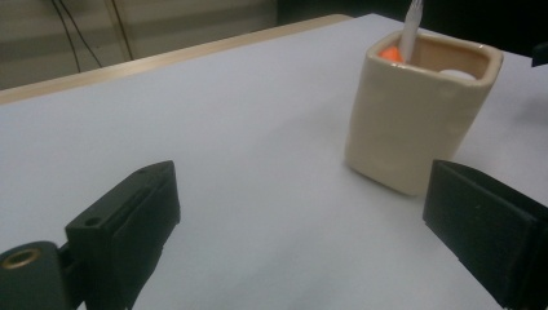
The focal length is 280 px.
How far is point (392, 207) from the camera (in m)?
0.232
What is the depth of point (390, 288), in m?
0.183
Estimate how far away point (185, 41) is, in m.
1.543
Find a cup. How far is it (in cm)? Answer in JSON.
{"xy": [419, 109], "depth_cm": 18.5}
